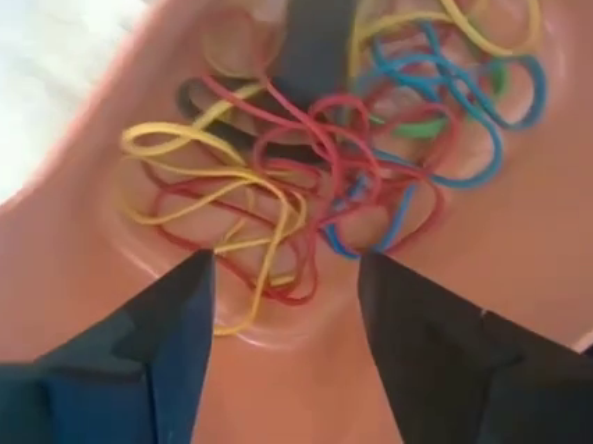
How far are the fingers' ends from the shallow rectangular orange bin near (x=553, y=241), in cm? Roughly is fine.

The shallow rectangular orange bin near (x=553, y=241) is located 9 cm from the end effector's fingertips.

